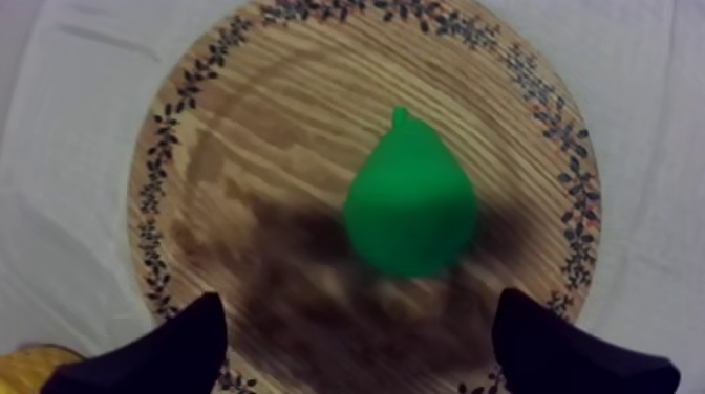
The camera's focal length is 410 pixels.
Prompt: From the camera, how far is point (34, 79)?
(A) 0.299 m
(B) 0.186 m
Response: (A)

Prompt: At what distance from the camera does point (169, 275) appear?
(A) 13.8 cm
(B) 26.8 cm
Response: (B)

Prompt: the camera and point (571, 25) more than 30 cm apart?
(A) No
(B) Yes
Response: (A)

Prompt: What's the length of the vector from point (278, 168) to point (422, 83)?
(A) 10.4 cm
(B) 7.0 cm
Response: (A)

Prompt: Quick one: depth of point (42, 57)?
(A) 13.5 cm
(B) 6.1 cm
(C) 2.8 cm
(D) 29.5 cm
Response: (D)

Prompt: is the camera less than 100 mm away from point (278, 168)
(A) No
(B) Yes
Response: (A)

